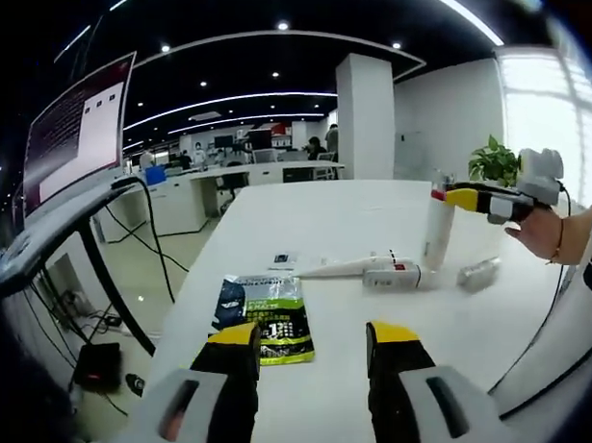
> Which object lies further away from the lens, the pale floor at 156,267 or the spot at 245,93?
the spot at 245,93
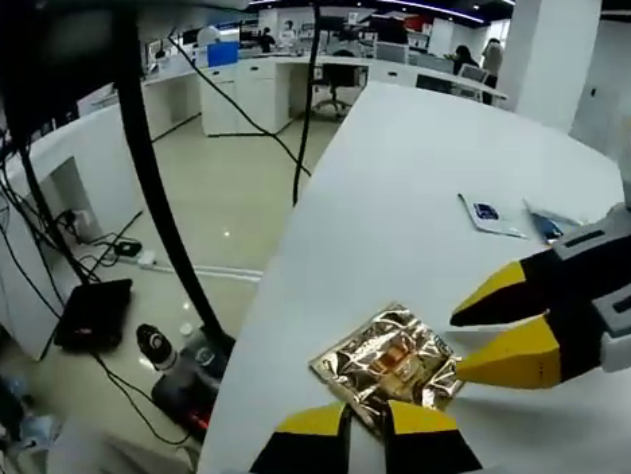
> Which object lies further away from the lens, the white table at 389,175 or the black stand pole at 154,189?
the black stand pole
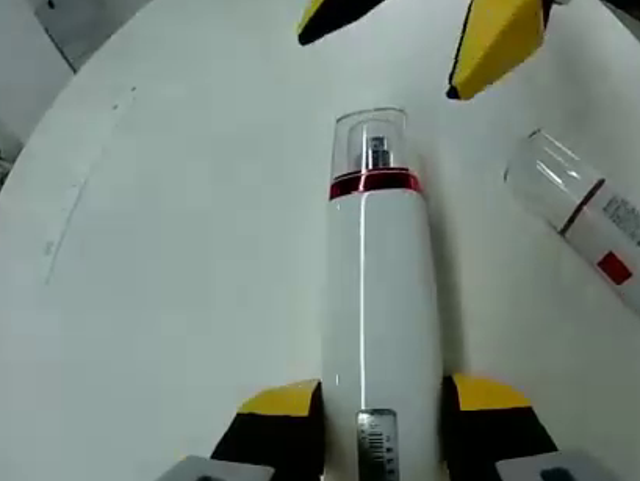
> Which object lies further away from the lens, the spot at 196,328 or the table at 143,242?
the table at 143,242
